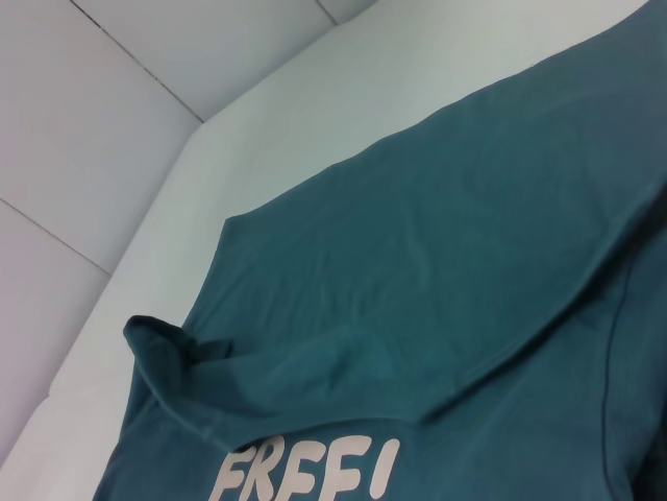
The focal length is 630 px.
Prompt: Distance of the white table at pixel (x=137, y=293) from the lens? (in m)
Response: 0.899 m

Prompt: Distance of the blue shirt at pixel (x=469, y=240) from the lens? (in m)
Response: 0.448 m

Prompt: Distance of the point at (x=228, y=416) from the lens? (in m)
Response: 0.522 m

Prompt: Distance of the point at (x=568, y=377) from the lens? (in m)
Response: 0.323 m

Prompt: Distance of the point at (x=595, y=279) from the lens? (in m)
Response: 0.349 m

